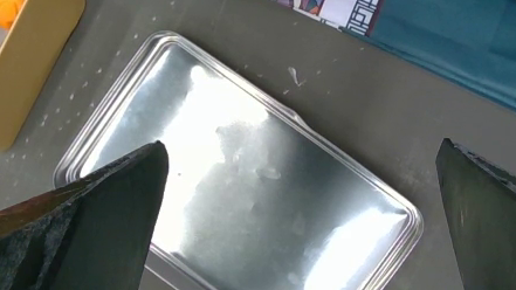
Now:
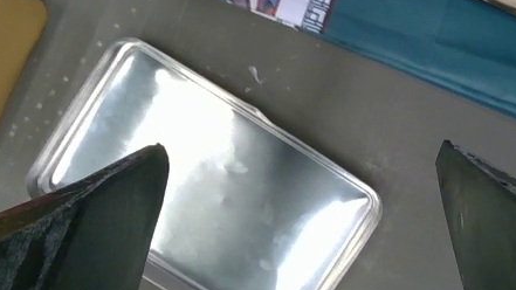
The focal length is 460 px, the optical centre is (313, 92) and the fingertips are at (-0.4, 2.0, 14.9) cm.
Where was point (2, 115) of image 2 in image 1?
[35, 104]
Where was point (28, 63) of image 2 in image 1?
[63, 53]
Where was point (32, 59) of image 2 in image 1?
[67, 48]
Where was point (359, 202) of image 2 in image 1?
[398, 218]
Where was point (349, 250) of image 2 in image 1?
[384, 269]
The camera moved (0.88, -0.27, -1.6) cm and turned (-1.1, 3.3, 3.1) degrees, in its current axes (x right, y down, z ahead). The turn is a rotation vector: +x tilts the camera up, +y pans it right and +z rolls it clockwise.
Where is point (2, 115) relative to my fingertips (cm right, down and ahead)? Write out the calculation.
In image 1: (35, 104)
Lens distortion: small
Without the rotation = (35, 104) rotated by (1.1, -3.3, -3.1) degrees = (-1, 112)
Parallax in x = -1 − 2 = -3 px, too small to triangulate
Estimated depth ≈ 28.3 cm
Right of the camera ≈ -19.4 cm
Down from the camera ≈ 1.4 cm
From the fingertips = (right, down, depth) − fingertips = (-19.4, 1.4, 28.3) − (-0.4, 2.0, 14.9) = (-19.0, -0.6, 13.4) cm
Is that point where the fingertips would close? no
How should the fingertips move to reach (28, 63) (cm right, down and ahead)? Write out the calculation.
In image 1: (63, 53)
Lens distortion: small
Without the rotation = (63, 53) rotated by (1.1, -3.3, -3.1) degrees = (25, 57)
Parallax in y = 57 − 63 = -6 px, too small to triangulate
Estimated depth ≈ 28.4 cm
Right of the camera ≈ -17.8 cm
Down from the camera ≈ -1.8 cm
From the fingertips = (right, down, depth) − fingertips = (-17.8, -1.8, 28.4) − (-0.4, 2.0, 14.9) = (-17.4, -3.8, 13.5) cm
Is that point where the fingertips would close? no
